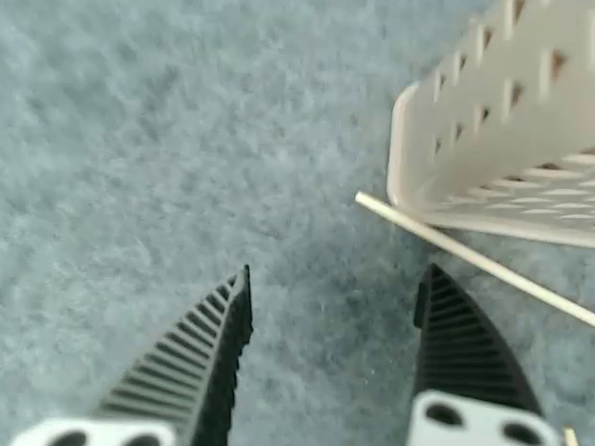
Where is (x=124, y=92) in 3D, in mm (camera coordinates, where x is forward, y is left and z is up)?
(186, 75, 56)

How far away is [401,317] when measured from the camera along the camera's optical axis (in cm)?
18.7

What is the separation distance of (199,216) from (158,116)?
0.154ft

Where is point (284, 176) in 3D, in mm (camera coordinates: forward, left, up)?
(190, 6, 21)

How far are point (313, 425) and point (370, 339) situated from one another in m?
0.042

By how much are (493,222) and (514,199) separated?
4.2 cm

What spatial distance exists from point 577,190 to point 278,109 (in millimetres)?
118

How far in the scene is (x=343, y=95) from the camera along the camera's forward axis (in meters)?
0.199

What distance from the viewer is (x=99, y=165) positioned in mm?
180

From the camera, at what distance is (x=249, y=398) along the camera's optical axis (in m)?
0.178

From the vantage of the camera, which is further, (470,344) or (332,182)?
(332,182)

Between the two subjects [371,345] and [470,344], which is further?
[371,345]

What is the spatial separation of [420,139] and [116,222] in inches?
5.04

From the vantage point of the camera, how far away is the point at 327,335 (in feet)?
0.601

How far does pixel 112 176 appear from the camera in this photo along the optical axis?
18.1 cm

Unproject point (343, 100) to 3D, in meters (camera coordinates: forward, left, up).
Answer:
(0.199, -0.021, 0.056)

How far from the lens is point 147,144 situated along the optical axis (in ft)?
0.605

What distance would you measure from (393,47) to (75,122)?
0.147 meters

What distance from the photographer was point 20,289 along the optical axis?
170 millimetres

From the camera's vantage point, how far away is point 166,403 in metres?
0.081
